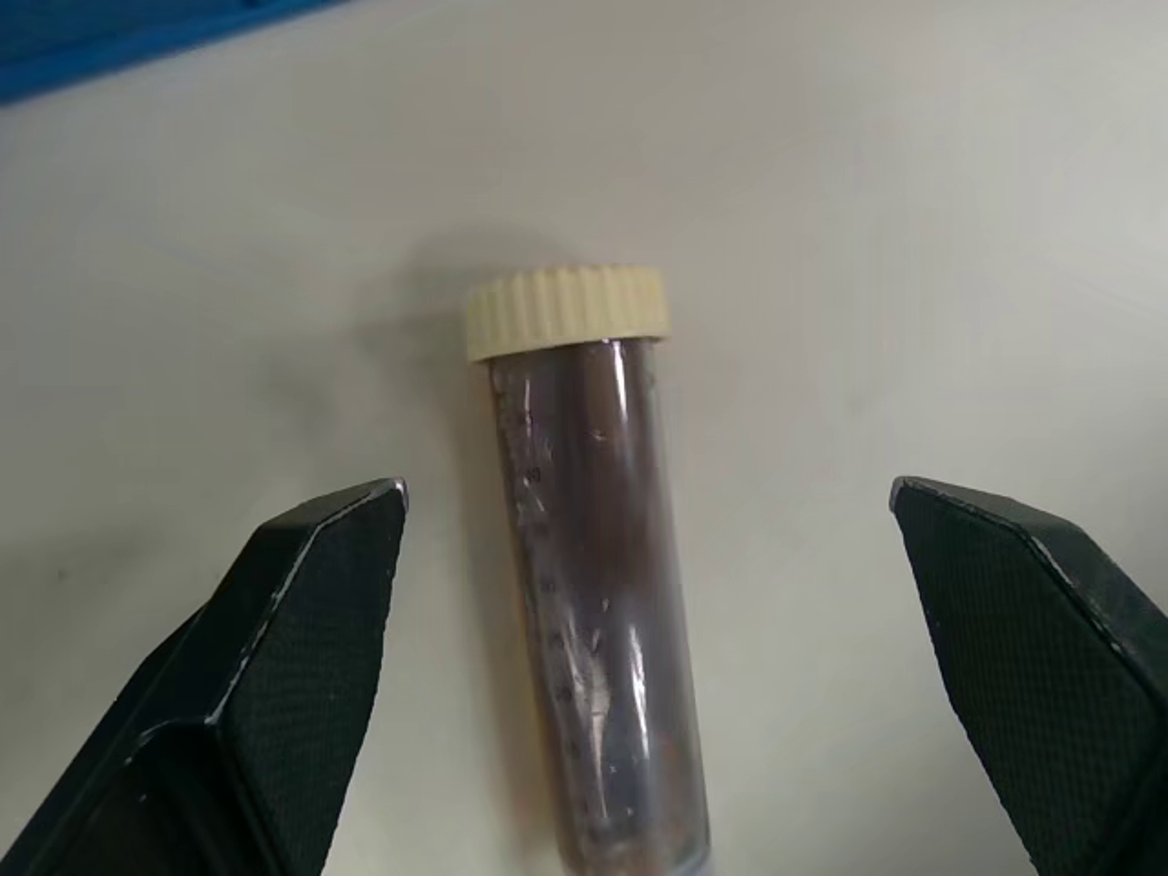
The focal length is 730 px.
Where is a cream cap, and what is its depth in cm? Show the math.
Pixel: (541, 309)
Edges: (467, 320), (662, 295)
Apparent size = √((662 − 467)² + (320 − 295)²) = 197 px
Physical size ≈ 3.3 cm
Distance = focal length × physical size / apparent size = 730 × 3.3 / 197 = 12.2 cm
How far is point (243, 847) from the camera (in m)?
0.060
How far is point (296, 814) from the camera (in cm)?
6.6
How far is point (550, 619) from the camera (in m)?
0.119
